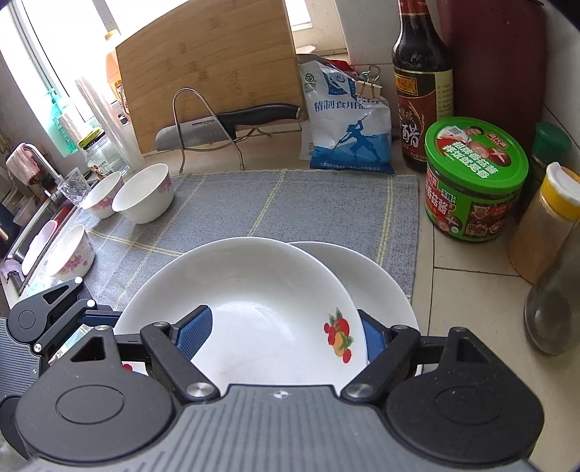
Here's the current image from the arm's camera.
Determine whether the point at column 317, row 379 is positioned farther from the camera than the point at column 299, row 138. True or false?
false

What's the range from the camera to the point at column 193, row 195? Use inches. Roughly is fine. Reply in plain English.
Depth: 16 inches.

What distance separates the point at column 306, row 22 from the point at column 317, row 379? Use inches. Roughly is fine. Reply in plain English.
They're about 20 inches apart.

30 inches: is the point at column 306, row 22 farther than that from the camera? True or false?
false

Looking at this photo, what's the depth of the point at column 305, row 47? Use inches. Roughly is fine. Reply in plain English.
The depth is 15 inches.

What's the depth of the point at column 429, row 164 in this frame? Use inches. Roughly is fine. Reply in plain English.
Looks like 8 inches.

